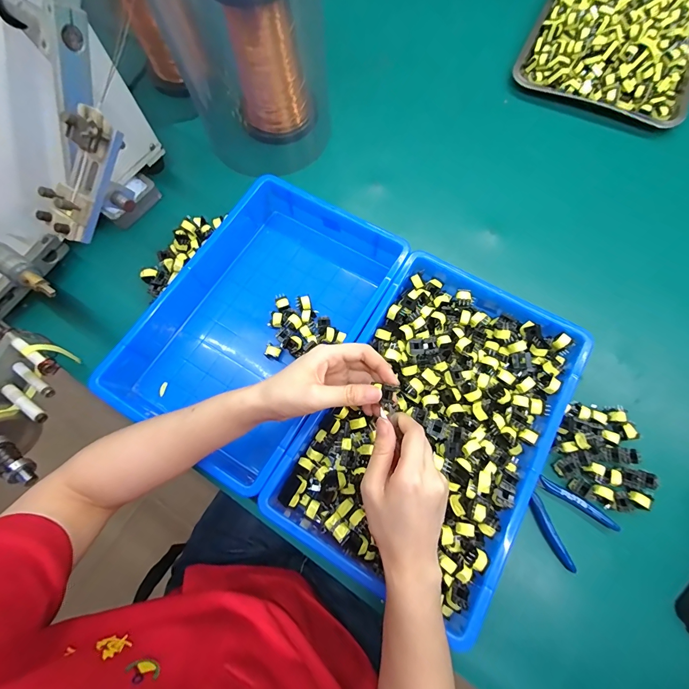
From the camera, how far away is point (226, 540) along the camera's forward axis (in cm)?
50.1

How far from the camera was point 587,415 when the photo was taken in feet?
1.38

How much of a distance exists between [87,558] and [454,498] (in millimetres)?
1177

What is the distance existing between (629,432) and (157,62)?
36.43 inches

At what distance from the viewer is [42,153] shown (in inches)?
16.66

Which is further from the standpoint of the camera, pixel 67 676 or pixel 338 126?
pixel 338 126

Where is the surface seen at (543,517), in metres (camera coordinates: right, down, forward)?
(0.230, 0.200, 0.395)

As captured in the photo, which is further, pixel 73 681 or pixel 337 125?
pixel 337 125

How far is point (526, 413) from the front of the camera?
0.39 meters

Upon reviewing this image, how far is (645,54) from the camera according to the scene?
54.3 cm

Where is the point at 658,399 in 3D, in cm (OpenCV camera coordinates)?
(40.0, 7.0, 43.5)

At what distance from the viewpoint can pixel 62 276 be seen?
510mm

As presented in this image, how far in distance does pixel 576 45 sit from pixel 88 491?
36.03 inches

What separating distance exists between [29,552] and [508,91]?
872 millimetres

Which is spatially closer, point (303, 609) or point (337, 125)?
point (303, 609)

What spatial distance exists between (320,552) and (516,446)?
0.807ft

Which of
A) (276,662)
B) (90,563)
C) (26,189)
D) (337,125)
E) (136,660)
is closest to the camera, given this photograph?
(136,660)

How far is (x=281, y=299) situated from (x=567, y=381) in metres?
0.37

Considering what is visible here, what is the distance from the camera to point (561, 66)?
570 millimetres

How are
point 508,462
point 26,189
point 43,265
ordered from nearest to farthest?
point 508,462 → point 26,189 → point 43,265

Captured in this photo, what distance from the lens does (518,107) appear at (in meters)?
0.60

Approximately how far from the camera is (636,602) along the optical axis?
1.669 feet

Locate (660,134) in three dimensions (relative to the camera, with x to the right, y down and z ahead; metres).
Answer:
(0.516, -0.342, 0.557)
